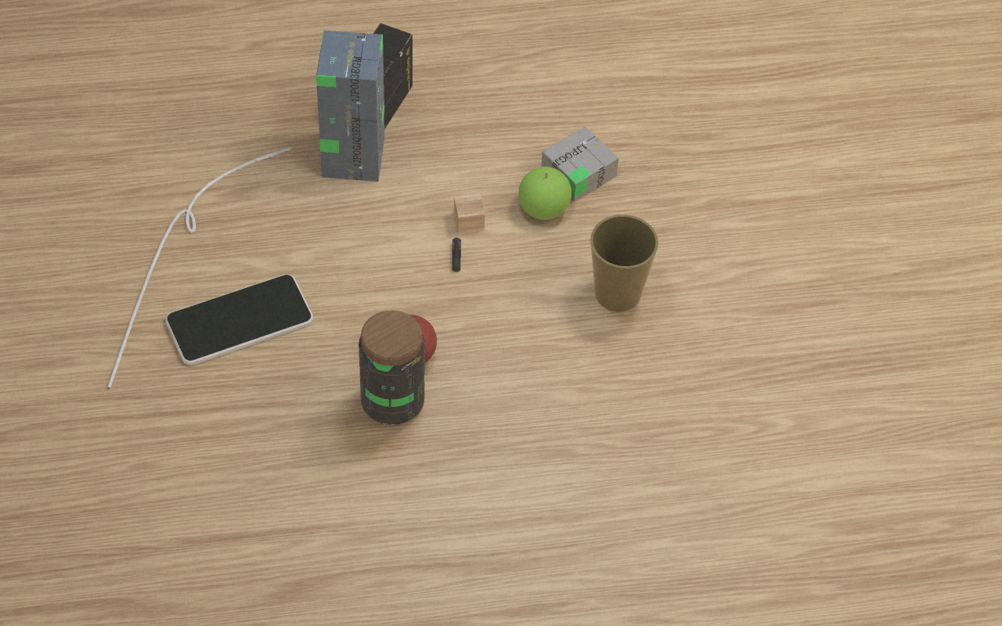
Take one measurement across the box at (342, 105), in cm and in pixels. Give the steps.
Physical span ≈ 7.7 cm
Edge pixels: (317, 106), (383, 105)
Apparent span = √((383 − 317)² + (106 − 105)²) = 66 px
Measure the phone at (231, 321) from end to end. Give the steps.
Physical span ≈ 15.9 cm
Edge pixels: (173, 341), (303, 297)
Apparent span = √((303 − 173)² + (341 − 297)²) = 137 px
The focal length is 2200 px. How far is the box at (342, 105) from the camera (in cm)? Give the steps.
Depth = focal length × physical span ÷ apparent span = 2200 × 7.7 ÷ 66 = 256.7 cm
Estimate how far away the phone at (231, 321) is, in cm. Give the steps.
Depth = focal length × physical span ÷ apparent span = 2200 × 15.9 ÷ 137 = 255.3 cm
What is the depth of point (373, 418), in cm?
248.5
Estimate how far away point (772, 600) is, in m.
2.37
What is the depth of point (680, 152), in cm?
274.0
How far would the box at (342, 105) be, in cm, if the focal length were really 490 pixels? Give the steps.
Depth = focal length × physical span ÷ apparent span = 490 × 7.7 ÷ 66 = 57.2 cm
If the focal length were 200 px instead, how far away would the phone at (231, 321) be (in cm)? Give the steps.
Depth = focal length × physical span ÷ apparent span = 200 × 15.9 ÷ 137 = 23.2 cm
